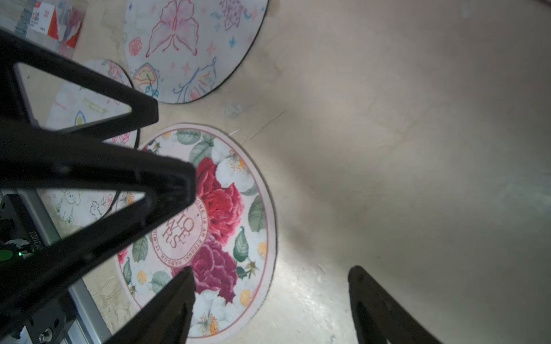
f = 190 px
For the pink round cartoon-print coaster at (x=188, y=39) to get to the floral coaster at (x=79, y=106), it must be dragged across the image to the left.
The answer for where the pink round cartoon-print coaster at (x=188, y=39) is vertically in the image relative to the floral coaster at (x=79, y=106) is up.
